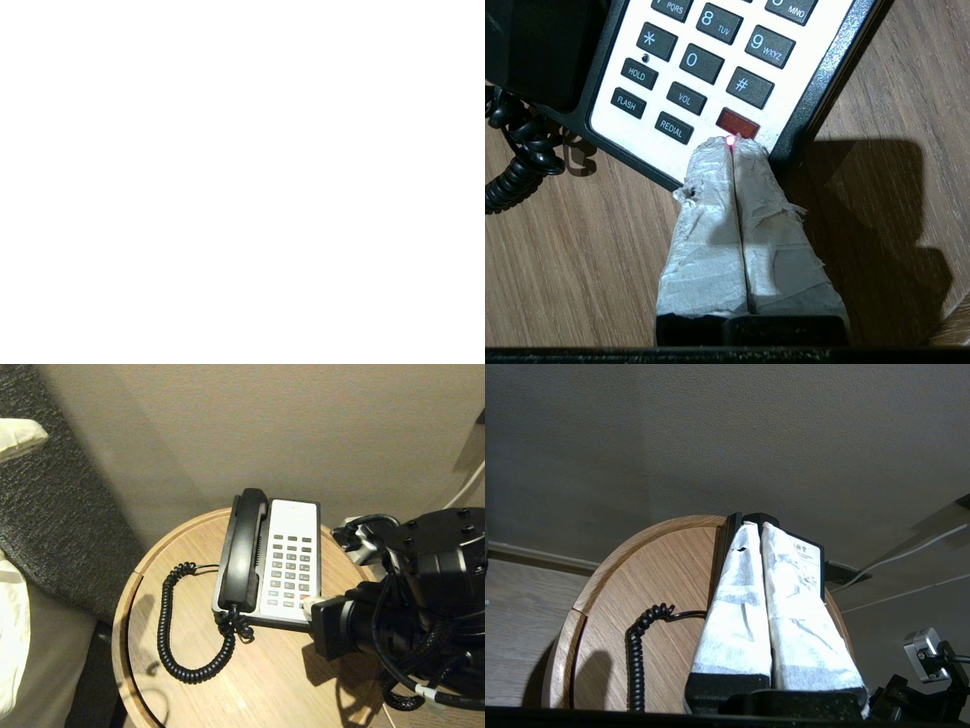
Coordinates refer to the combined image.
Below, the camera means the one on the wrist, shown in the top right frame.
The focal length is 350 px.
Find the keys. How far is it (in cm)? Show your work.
Location: (704, 54)
Endpoints: (684, 55), (718, 72)
Span in pixels = √((718 − 684)² + (72 − 55)²) = 38 px
Real span ≈ 1.5 cm
Distance = focal length × real span ÷ span in pixels = 350 × 1.5 ÷ 38 = 13.8 cm
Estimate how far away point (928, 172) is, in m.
0.143
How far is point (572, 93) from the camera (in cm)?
14.7
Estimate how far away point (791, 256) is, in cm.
8.0
